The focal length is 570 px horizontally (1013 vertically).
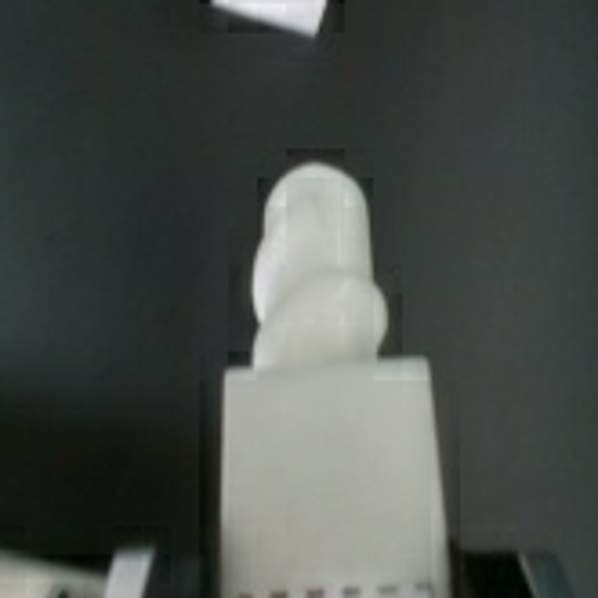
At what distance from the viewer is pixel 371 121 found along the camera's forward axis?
165 mm

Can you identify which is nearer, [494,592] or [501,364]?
[494,592]

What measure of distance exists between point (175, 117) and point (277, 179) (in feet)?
0.098

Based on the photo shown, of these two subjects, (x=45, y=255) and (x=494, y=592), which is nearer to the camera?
(x=494, y=592)

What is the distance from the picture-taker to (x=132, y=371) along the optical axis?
0.515ft

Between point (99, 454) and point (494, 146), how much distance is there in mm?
123

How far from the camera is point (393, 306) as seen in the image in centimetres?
16.5

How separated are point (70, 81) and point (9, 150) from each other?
0.019m

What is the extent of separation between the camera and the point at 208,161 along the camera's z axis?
0.160 m

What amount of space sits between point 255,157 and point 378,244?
0.038 m

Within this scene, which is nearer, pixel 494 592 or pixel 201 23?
pixel 494 592

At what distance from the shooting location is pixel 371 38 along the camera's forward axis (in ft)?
0.542

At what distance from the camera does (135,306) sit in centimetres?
15.7

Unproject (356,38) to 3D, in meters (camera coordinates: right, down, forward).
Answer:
(0.017, -0.042, 0.165)

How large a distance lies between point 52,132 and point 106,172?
0.015 meters

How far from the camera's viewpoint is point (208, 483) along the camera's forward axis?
0.522 ft

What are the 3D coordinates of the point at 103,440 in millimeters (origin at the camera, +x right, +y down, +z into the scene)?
(-53, 22, 156)

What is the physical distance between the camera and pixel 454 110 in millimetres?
168

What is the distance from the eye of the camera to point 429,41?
0.167 m

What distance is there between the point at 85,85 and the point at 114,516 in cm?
6.7

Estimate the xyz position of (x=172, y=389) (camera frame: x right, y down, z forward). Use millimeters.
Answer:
(-35, 14, 158)
